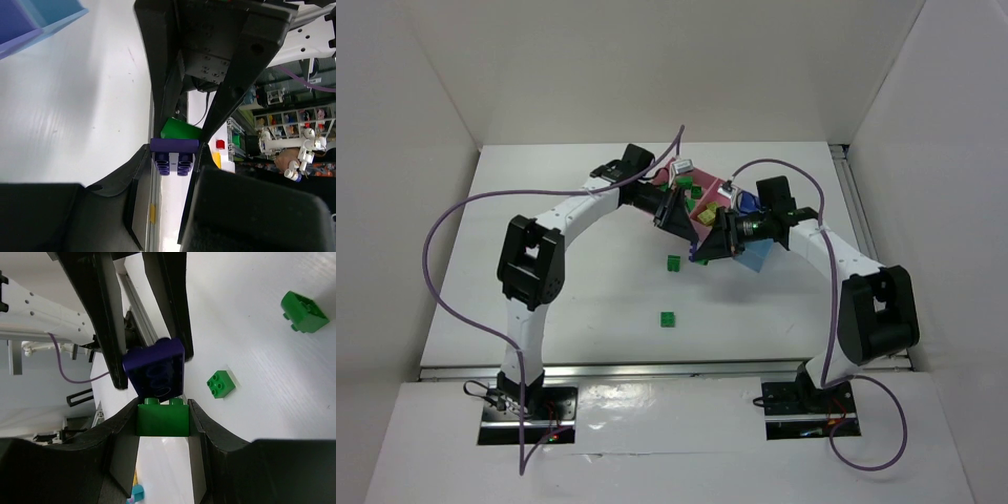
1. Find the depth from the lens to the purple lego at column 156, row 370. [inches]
4.2 inches
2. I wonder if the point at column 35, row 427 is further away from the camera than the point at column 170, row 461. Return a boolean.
true
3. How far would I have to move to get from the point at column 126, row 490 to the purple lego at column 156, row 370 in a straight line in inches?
2.4 inches
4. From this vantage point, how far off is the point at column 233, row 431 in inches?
12.2 inches
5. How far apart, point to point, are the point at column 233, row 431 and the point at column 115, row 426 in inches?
10.1 inches
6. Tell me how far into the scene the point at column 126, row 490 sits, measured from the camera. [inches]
3.8 inches
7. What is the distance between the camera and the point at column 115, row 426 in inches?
3.6 inches
